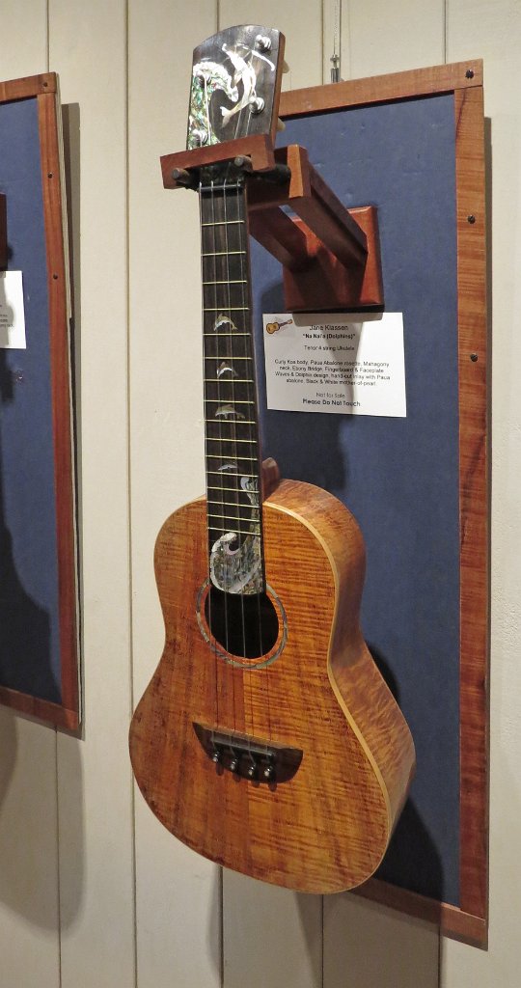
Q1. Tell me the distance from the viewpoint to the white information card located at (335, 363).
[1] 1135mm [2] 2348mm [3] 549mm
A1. 1

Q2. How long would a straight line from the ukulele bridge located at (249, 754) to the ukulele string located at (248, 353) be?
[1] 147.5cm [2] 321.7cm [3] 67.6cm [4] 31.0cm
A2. 4

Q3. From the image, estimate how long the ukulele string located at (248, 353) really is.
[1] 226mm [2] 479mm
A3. 2

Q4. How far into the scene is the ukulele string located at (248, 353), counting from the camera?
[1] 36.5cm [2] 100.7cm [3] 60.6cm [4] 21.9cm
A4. 2

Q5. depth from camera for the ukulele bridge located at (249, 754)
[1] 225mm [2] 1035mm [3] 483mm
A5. 2

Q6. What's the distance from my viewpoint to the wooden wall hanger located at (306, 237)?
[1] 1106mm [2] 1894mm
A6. 1

